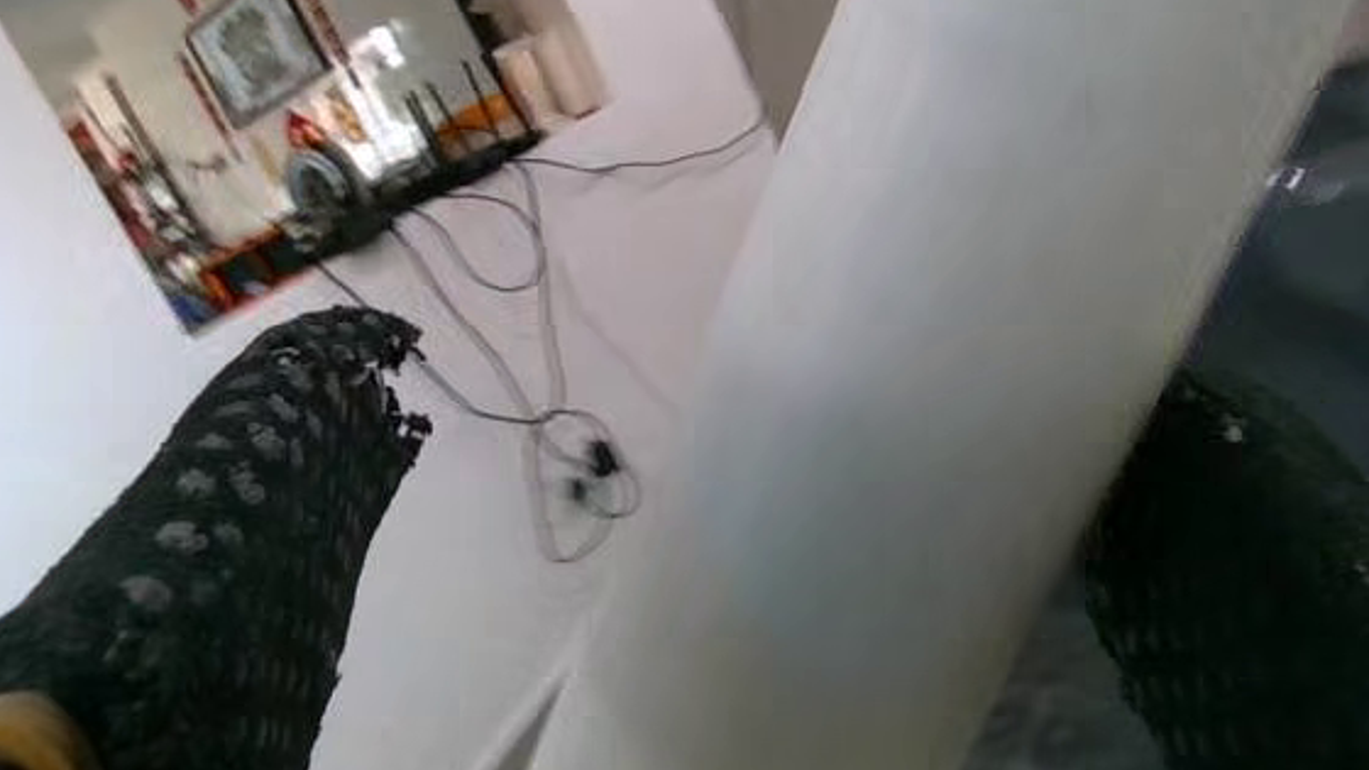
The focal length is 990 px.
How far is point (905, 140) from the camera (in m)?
0.07
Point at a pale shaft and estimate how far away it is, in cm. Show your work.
Pixel: (959, 314)
Opposite edges: (759, 210), (1166, 376)
Size in pixels = sqrt((1166 - 759)**2 + (376 - 210)**2) = 440 px
Physical size ~ 3.3 cm
Depth = focal length * physical size / size in pixels = 990 * 3.3 / 440 = 7.4 cm
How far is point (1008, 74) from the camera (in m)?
0.07
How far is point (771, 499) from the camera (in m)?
0.07
